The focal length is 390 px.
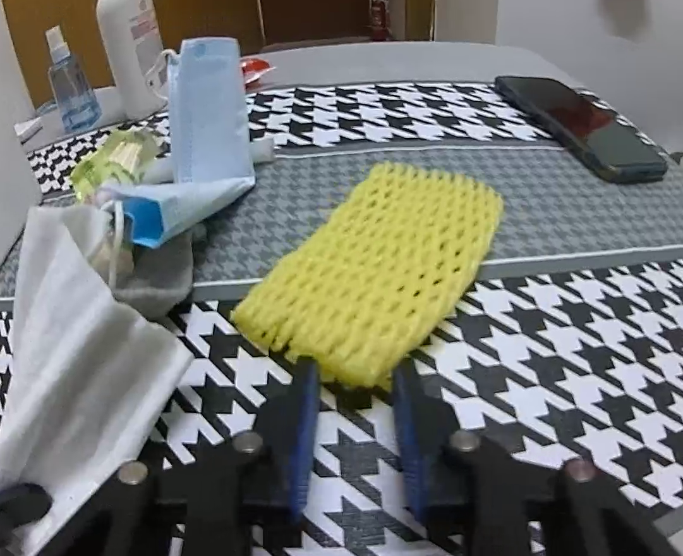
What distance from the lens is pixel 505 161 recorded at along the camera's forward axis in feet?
0.719

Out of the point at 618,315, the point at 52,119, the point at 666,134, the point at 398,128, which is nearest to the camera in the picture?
the point at 618,315

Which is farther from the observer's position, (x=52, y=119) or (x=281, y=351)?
(x=52, y=119)

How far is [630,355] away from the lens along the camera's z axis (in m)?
0.123

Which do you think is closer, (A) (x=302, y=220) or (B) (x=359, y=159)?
(A) (x=302, y=220)

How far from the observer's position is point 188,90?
0.610ft

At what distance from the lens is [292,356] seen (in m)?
0.130

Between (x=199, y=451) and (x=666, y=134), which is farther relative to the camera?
(x=666, y=134)

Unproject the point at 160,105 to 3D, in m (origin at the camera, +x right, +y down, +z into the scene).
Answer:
(-0.182, -0.170, 0.329)

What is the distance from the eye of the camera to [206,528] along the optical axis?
0.179ft

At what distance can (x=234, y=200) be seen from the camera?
7.86 inches

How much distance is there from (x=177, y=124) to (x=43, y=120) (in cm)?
43.7

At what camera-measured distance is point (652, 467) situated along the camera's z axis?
91 mm

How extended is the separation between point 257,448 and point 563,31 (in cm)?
145.0

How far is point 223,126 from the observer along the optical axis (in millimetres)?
198

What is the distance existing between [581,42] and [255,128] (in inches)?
52.68

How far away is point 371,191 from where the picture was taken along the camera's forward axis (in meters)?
0.180

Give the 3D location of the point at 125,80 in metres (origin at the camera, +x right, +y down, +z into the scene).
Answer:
(-0.204, -0.182, 0.286)

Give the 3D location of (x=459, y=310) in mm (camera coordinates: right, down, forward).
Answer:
(46, 13, 148)

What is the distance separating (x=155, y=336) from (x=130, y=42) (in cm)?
31.0

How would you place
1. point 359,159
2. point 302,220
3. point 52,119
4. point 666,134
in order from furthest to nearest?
point 666,134, point 52,119, point 359,159, point 302,220

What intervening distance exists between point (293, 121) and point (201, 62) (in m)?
0.099

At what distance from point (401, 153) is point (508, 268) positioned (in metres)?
0.107
